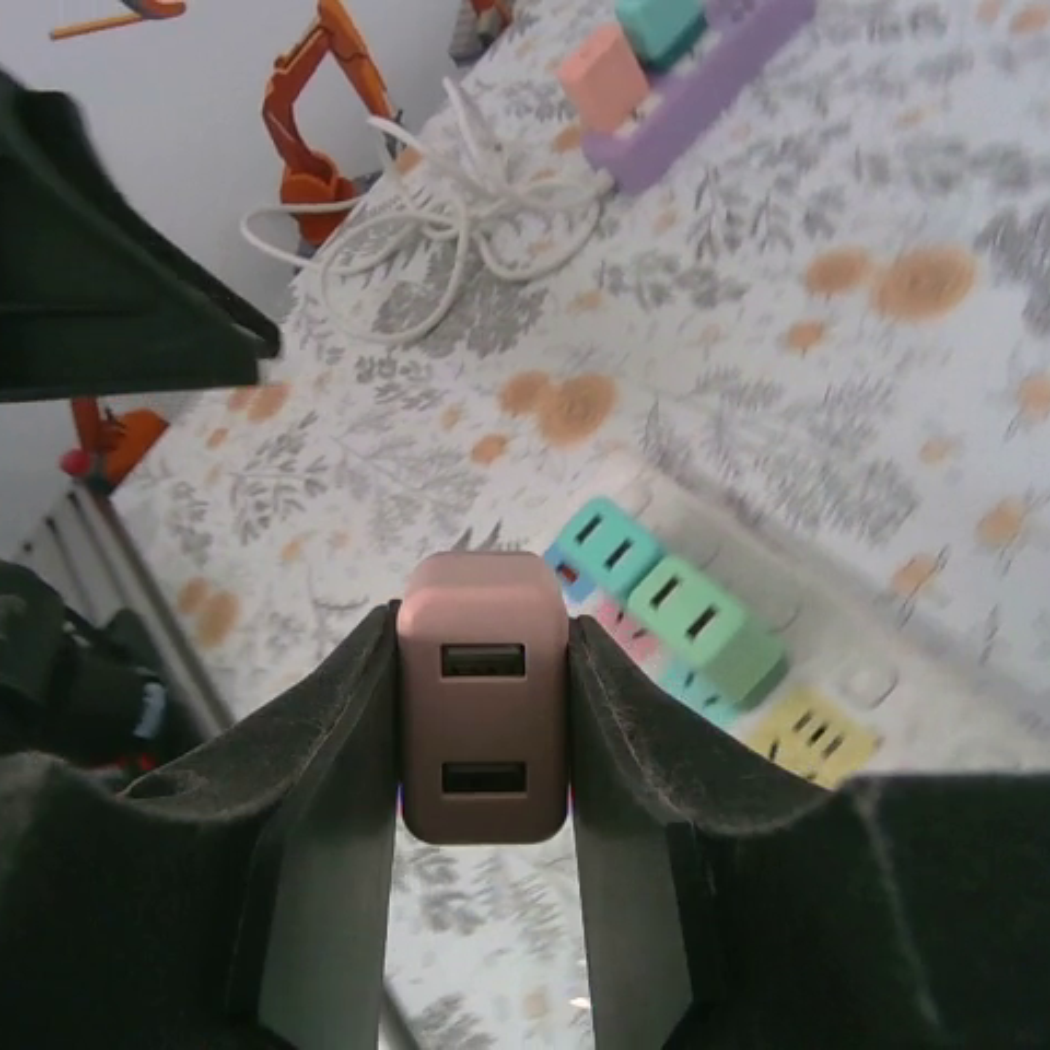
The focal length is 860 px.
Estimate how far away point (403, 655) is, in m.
0.12
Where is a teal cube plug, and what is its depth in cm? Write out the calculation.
Position in the image: (698, 622)
Endpoints: (685, 660), (736, 600)
Apparent size = √((736 − 685)² + (660 − 600)²) = 79 px
Actual size ≈ 2.5 cm
Depth = focal length × actual size / apparent size = 860 × 2.5 / 79 = 27.2 cm
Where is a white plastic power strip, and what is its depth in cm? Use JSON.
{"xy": [865, 701], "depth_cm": 27.8}
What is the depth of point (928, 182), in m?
0.41
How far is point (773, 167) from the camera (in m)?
0.47
